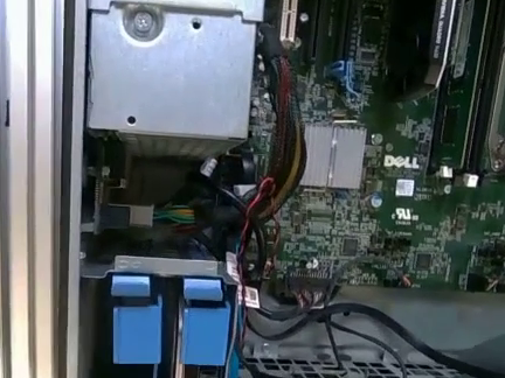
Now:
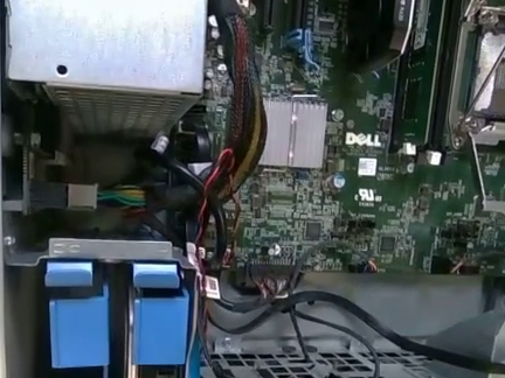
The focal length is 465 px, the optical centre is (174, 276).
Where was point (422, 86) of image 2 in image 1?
[460, 113]
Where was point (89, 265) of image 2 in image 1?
[147, 279]
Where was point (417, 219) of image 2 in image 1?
[454, 238]
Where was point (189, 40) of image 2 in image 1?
[238, 94]
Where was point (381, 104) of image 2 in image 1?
[420, 128]
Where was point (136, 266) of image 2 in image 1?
[186, 281]
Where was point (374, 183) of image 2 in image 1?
[411, 203]
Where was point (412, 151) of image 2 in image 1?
[448, 173]
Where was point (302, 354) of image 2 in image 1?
[336, 361]
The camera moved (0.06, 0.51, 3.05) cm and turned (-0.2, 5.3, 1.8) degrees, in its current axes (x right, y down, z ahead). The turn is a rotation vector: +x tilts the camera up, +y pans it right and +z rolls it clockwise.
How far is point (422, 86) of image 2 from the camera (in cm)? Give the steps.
In image 1: (460, 113)
Lens distortion: small
With the camera's turn undone = (460, 113) rotated by (0.2, -5.3, -1.8) degrees = (399, 111)
Shift in y = 111 − 86 = 25 px
Pixels from centre = 111 − 276 = -165 px
Depth = (focal length × move down − pixels from centre × move ahead) ÷ shift = (465 × 0.51 − (-165) × 3.05) ÷ 25 = (237.15 − (-503.25)) ÷ 25 = 740.4 ÷ 25 = 29.6 cm
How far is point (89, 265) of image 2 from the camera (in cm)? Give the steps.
In image 1: (147, 279)
Lens distortion: small
With the camera's turn undone = (147, 279) rotated by (0.2, -5.3, -1.8) degrees = (104, 279)
Shift in x = 104 − 89 = 15 px
Pixels from centre = 104 − 174 = -70 px
Depth = (focal length × move right − pixels from centre × move ahead) ÷ shift = (465 × 0.06 − (-70) × 3.05) ÷ 15 = (27.9 − (-213.5)) ÷ 15 = 241.4 ÷ 15 = 16.1 cm
